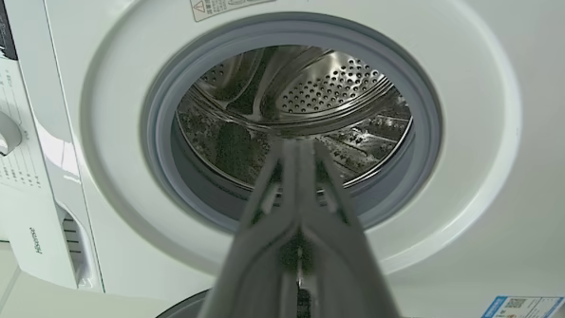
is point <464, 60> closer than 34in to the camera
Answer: yes
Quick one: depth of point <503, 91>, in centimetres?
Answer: Depth: 47.7cm.
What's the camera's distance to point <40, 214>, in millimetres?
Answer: Maybe 605mm.
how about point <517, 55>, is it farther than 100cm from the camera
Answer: no
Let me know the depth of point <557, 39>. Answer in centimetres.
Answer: The camera is 42.2cm from point <557, 39>.
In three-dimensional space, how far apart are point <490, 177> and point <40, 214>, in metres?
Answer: roughly 0.561m
